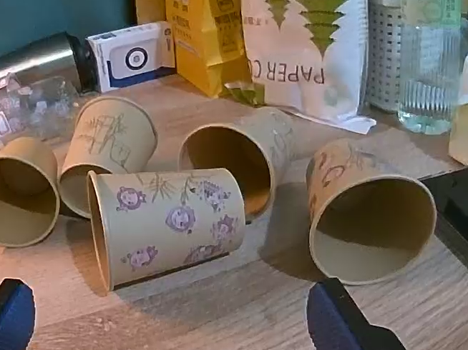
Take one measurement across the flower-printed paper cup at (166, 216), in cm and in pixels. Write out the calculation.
Real size ≈ 5.5 cm
Endpoints: (165, 172), (169, 270)
Size in the image = √((169 - 165)² + (270 - 172)²) = 98 px
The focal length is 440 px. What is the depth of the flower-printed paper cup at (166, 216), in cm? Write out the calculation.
Depth = focal length · real size / size in the image = 440 · 5.5 / 98 = 24.7 cm
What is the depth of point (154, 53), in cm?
60.3
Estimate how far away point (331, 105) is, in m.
0.420
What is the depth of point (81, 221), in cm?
32.6
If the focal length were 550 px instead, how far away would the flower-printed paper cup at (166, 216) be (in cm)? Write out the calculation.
Depth = focal length · real size / size in the image = 550 · 5.5 / 98 = 30.9 cm
